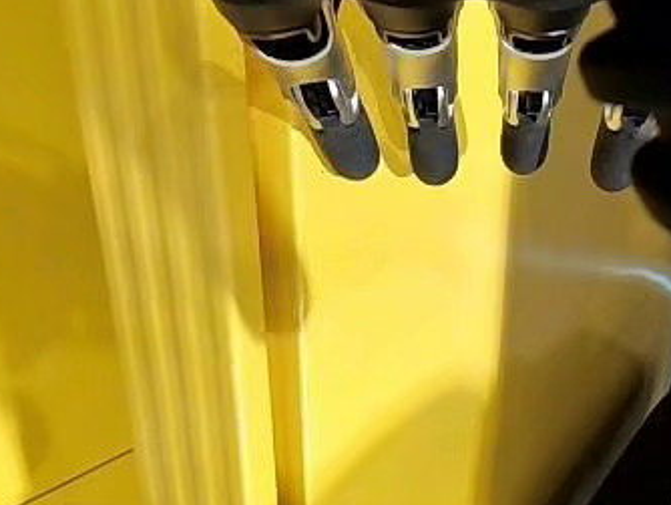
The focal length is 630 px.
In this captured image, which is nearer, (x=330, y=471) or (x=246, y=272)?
(x=246, y=272)

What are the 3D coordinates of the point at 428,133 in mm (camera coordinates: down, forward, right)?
(-28, 148, 22)

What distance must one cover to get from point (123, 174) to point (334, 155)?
0.051 m

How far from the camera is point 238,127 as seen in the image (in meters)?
0.140

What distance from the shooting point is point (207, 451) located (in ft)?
0.562

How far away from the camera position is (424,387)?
222 millimetres

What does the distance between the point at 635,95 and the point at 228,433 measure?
135 mm

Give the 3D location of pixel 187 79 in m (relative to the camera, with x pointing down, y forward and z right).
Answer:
(-0.034, 0.137, -0.028)

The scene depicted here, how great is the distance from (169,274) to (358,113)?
0.061 metres

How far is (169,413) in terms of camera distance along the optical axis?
17.7 cm

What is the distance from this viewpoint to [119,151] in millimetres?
159

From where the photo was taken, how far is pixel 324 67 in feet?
0.385

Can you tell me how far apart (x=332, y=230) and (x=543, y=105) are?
0.061m

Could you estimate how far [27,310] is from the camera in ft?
1.479

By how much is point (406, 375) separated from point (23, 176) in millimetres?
328

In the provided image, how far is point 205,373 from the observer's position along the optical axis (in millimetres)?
163

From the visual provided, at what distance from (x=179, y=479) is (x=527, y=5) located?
0.499 ft

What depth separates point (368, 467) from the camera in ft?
0.671

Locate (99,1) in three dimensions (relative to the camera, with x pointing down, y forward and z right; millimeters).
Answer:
(-51, 148, -47)

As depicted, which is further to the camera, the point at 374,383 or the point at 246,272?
the point at 374,383
